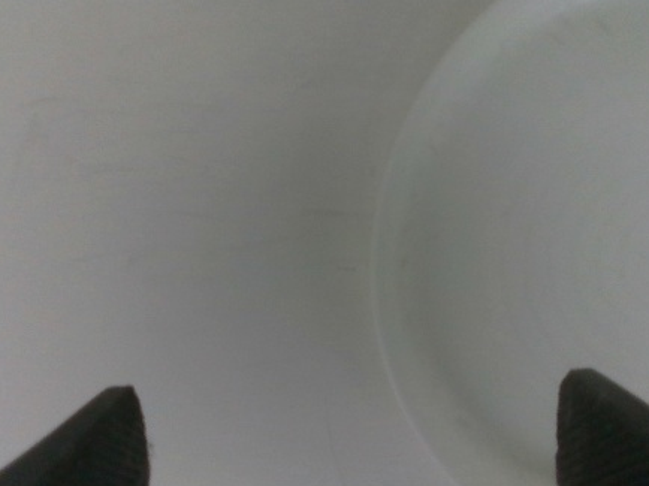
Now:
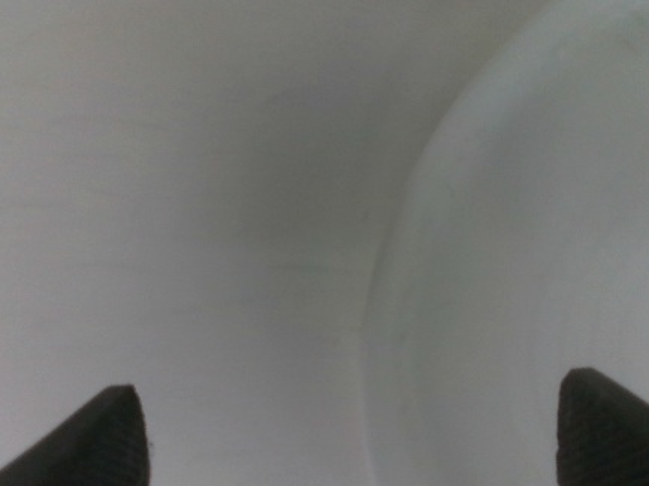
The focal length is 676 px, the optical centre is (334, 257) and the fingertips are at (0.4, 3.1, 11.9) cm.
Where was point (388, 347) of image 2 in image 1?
[392, 270]
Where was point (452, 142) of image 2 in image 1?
[430, 112]
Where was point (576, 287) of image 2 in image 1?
[532, 223]
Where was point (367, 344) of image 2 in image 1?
[376, 271]
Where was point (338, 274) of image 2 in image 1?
[353, 217]
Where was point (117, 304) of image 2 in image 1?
[189, 244]
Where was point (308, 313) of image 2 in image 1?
[332, 248]
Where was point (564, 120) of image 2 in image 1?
[512, 95]
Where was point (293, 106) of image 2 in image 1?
[318, 93]
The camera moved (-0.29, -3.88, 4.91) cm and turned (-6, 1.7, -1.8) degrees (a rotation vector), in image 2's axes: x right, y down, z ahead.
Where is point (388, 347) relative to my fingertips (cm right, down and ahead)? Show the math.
Match in image 1: (392, 270)
Lens distortion: small
Without the rotation = (392, 270) rotated by (6, -1.7, 1.8) degrees = (373, 201)
Parallax in y = 201 - 347 = -146 px
Pixels from centre = 201 - 257 = -56 px
Depth = (focal length × move down - pixels from centre × move ahead) / parallax = (676 × (-3.88) - (-56) × 4.91) / (-146) = (-2622.88 - (-274.96)) / (-146) = -2347.92 / (-146) = 16.1 cm
Right of the camera = (x - centre x) × depth / focal length = (388 - 334) × 16.1 / 676 = 1.3 cm
Down from the camera = (y - centre y) × depth / focal length = (347 - 257) × 16.1 / 676 = 2.1 cm
From the fingertips = (right, down, depth) - fingertips = (1.3, 2.1, 16.1) - (0.4, 3.1, 11.9) = (0.9, -1.0, 4.2) cm
Would the fingertips close on that exact spot? no
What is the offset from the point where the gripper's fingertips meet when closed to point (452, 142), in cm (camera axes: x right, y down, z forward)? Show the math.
Match in image 1: (430, 112)
Lens distortion: small
Without the rotation = (430, 112) rotated by (6, -1.7, 1.8) degrees = (418, 40)
Parallax in y = 40 - 142 = -102 px
Pixels from centre = 40 - 257 = -217 px
Depth = (focal length × move down - pixels from centre × move ahead) / parallax = (676 × (-3.88) - (-217) × 4.91) / (-102) = (-2622.88 - (-1065.47)) / (-102) = -1557.41 / (-102) = 15.3 cm
Right of the camera = (x - centre x) × depth / focal length = (452 - 334) × 15.3 / 676 = 2.7 cm
Down from the camera = (y - centre y) × depth / focal length = (142 - 257) × 15.3 / 676 = -2.6 cm
From the fingertips = (right, down, depth) - fingertips = (2.7, -2.6, 15.3) - (0.4, 3.1, 11.9) = (2.3, -5.7, 3.4) cm
Would the fingertips close on that exact spot? no
